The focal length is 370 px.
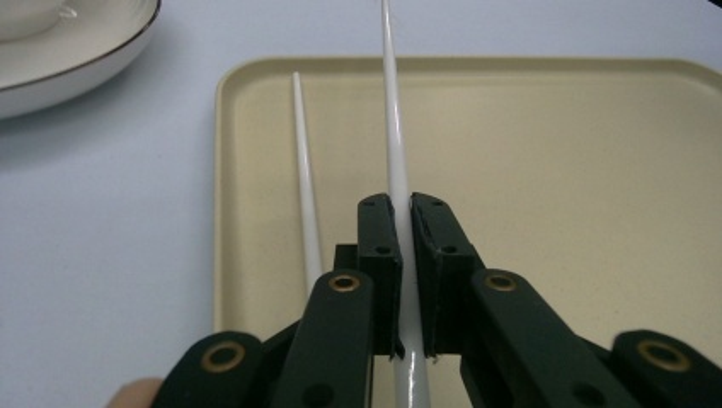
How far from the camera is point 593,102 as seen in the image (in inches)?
10.07

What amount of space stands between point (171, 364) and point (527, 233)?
0.154 meters

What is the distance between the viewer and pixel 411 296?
8.6 centimetres

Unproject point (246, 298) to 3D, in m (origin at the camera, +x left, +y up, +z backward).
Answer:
(0.042, -0.034, -0.133)

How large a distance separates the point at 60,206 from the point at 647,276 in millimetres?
255

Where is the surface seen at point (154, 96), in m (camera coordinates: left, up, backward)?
(0.114, 0.059, -0.201)

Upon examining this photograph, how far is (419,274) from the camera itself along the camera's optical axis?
86mm

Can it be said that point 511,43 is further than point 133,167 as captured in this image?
Yes

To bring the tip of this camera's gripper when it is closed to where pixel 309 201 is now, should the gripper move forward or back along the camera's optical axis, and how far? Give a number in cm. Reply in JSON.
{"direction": "forward", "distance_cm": 5.1}

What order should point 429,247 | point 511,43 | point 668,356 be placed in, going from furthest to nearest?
point 511,43 → point 429,247 → point 668,356

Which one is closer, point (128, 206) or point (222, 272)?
point (222, 272)

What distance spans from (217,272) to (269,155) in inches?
2.83

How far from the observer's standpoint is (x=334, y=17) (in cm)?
28.8

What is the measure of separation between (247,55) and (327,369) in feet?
0.764

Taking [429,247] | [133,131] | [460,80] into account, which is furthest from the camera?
[460,80]

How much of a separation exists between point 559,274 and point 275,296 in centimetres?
12.0

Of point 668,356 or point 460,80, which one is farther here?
point 460,80

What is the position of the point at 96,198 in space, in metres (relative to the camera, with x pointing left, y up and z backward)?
(0.112, 0.003, -0.155)

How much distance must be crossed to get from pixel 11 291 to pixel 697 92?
43.2cm

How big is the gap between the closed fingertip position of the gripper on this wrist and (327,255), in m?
0.045

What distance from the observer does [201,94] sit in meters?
0.208

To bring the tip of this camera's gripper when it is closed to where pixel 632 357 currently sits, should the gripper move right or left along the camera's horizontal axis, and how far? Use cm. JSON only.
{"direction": "right", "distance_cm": 3.1}

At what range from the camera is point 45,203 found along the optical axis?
0.150 metres

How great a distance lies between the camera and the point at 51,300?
12.7 centimetres

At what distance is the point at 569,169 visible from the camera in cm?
20.6

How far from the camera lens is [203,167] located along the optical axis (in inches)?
6.83

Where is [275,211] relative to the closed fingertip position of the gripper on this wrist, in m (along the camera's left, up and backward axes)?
(0.047, 0.004, -0.046)
